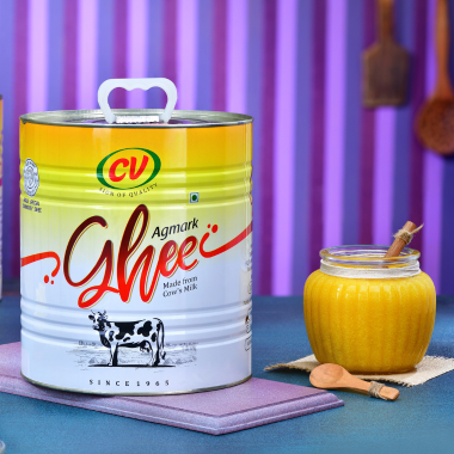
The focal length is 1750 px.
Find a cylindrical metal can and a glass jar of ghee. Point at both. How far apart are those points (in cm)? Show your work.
Cylindrical metal can: at (135, 251), depth ≈ 126.1 cm
Glass jar of ghee: at (369, 310), depth ≈ 134.9 cm
Gap across the image ≈ 18.5 cm
Depth gap = 134.9 − 126.1 = 8.8 cm
Straight-line distance = √(gap across the image² + depth gap²) = √(18.5² + 8.8²) = 20.5 cm
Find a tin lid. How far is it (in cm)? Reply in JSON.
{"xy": [136, 115], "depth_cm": 137.7}
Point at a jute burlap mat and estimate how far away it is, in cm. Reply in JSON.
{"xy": [402, 379], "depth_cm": 135.2}
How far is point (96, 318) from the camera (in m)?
1.269
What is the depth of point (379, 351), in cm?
135.4
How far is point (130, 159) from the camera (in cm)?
125.3
